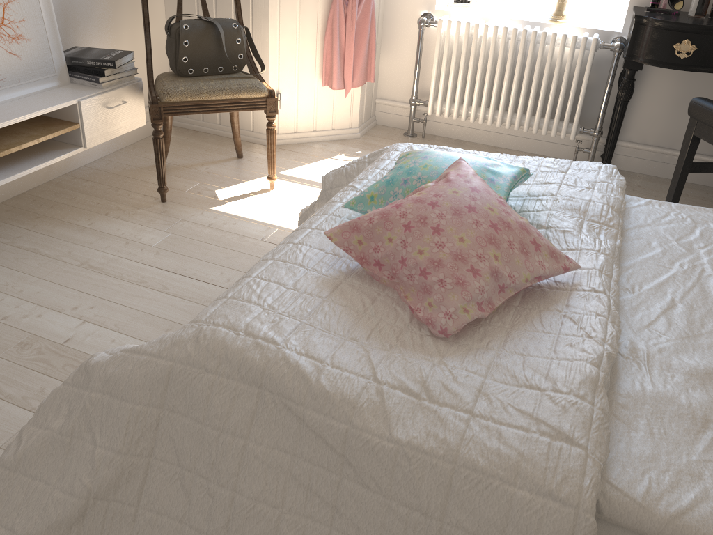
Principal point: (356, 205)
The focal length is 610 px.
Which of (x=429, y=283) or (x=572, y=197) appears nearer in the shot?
(x=429, y=283)

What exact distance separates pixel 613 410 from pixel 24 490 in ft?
3.20

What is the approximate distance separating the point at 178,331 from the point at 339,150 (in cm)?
226

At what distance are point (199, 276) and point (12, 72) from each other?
104 centimetres

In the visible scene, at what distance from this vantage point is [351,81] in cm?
322

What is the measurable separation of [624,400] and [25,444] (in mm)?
1008

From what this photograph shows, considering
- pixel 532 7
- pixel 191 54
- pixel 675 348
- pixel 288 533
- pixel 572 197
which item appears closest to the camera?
pixel 288 533

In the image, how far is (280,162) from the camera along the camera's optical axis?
120 inches

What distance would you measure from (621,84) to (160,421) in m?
2.55

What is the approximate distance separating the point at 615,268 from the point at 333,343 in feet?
2.09

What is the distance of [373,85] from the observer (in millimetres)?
3541

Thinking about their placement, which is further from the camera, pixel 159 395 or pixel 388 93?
pixel 388 93

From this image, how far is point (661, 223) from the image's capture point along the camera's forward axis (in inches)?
62.7

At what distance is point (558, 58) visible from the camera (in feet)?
9.93

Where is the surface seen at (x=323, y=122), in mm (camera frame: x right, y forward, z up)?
(-180, 3336, 449)

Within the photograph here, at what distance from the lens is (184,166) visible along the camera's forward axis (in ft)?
9.62

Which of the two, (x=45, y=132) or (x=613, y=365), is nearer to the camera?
(x=613, y=365)

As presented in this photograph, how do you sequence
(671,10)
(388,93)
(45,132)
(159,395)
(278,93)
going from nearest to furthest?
(159,395)
(45,132)
(671,10)
(278,93)
(388,93)

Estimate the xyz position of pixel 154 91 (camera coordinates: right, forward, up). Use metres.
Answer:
(-0.81, 2.46, 0.46)

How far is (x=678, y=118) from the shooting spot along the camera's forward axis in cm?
308

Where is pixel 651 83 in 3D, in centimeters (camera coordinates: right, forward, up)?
(147, 306, 61)

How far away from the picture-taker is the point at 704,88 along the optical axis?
299 cm

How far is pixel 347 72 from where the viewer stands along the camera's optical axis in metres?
3.20
